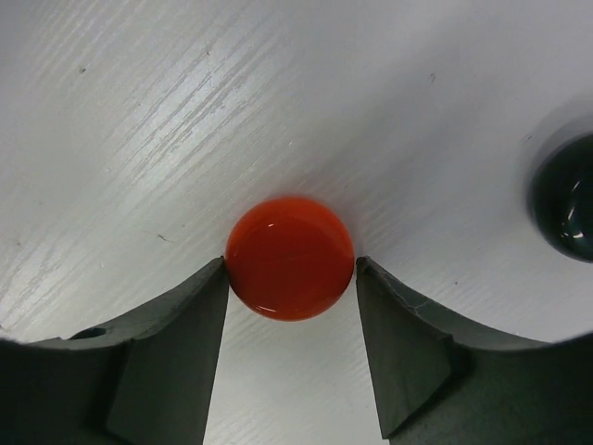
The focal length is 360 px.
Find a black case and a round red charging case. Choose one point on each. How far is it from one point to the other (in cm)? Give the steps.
Black case: at (564, 200), depth ≈ 12.5 cm
Round red charging case: at (290, 256), depth ≈ 13.2 cm
Gap in the image plane ≈ 9.8 cm
Depth gap = 13.2 − 12.5 = 0.7 cm
Straight-line distance = √(gap in the image plane² + depth gap²) = √(9.8² + 0.7²) = 9.8 cm
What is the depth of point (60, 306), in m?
0.16
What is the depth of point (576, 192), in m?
0.12
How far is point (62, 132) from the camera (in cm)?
13.7
